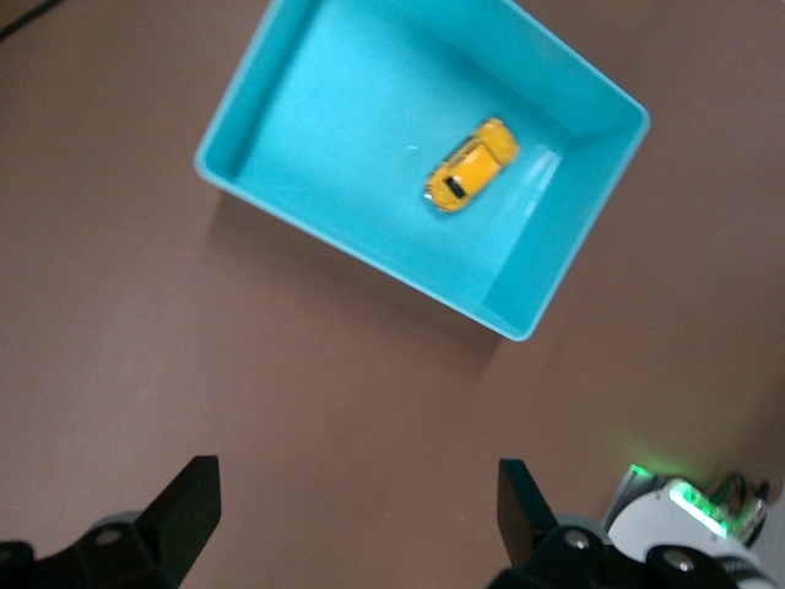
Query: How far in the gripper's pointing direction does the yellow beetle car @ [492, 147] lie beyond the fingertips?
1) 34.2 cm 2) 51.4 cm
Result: 1)
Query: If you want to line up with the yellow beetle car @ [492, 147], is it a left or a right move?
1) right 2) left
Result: 1)
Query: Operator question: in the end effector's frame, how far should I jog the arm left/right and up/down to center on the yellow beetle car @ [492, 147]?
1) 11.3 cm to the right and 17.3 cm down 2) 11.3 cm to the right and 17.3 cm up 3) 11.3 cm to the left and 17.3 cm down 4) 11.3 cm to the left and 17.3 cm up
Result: 2)
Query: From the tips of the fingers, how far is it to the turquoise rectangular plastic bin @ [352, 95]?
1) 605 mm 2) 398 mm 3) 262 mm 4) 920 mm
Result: 2)
